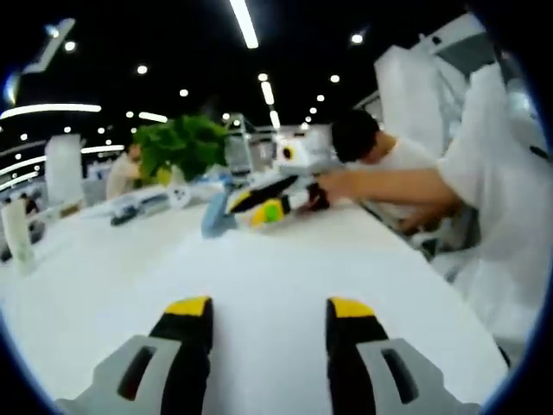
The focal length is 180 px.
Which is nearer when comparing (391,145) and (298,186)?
(298,186)

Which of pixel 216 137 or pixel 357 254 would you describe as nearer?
pixel 357 254

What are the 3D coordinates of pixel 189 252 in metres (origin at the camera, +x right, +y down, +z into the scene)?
(-0.106, 0.047, 0.208)

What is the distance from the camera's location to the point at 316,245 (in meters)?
0.217

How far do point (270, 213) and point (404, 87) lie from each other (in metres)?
2.747

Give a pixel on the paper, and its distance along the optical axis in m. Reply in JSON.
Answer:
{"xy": [285, 277], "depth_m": 0.161}

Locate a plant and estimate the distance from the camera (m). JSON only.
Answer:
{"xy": [181, 151], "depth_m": 0.418}

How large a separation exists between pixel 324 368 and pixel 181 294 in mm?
125

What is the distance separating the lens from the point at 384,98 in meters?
2.092

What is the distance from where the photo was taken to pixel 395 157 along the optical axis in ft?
2.100

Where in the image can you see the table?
[77,285]

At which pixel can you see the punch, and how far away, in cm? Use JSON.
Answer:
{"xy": [218, 220], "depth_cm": 22.9}

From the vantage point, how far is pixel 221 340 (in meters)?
0.093

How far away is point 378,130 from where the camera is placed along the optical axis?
626 millimetres

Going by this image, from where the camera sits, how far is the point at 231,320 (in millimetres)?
111

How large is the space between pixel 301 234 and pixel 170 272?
0.171 metres

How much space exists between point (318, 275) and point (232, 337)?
0.095 m

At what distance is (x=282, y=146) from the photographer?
0.309m

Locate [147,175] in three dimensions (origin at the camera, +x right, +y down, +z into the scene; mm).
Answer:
(-390, -122, 455)

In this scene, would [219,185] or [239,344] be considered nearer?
[239,344]

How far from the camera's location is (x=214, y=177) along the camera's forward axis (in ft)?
1.655
